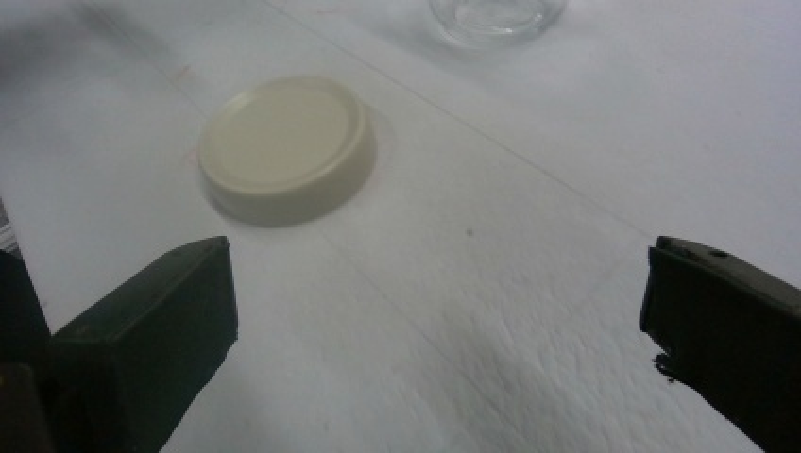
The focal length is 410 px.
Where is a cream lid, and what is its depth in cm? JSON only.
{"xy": [284, 150], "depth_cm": 19.0}
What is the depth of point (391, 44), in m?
0.257
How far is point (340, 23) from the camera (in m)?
0.277
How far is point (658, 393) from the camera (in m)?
0.136
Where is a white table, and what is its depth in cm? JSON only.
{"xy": [529, 282], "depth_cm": 16.1}
